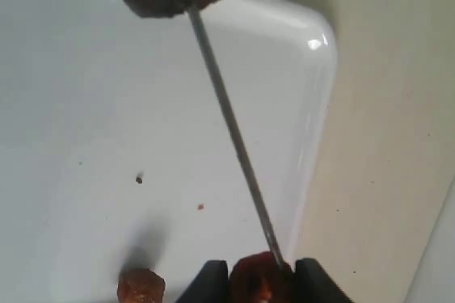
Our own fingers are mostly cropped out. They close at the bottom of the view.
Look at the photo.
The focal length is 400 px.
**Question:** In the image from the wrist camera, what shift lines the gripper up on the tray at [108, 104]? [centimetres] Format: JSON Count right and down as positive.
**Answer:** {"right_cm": -7.1, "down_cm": -4.0}

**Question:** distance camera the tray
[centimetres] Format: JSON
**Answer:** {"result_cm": 18.9}

